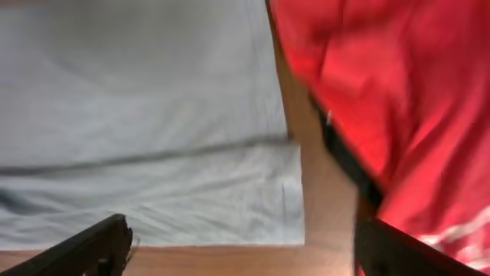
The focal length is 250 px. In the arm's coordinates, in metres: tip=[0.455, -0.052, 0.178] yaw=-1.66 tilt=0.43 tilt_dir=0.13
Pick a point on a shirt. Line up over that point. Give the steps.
Shirt: pixel (398, 100)
Where the gripper would land: (259, 168)
Offset right in the image ≈ 0.129 m
Offset up in the image ≈ 0.071 m
Image right, in the arm's axes = (cos(yaw), sin(yaw)) = (cos(-1.66), sin(-1.66)) = (-0.089, -0.996)
Image up, in the arm's axes = (-sin(yaw), cos(yaw)) = (0.996, -0.089)
Move = offset right · image right + offset up · image up = 0.129 · (-0.089, -0.996) + 0.071 · (0.996, -0.089) = (0.059, -0.135) m
New position = tip + move = (0.455, -0.052) + (0.059, -0.135) = (0.514, -0.187) m
Distance to move = √(0.059² + (-0.135)²) = 0.147 m
Lined up before the move (within 0.02 m)? 0.147 ≥ 0.02, so no
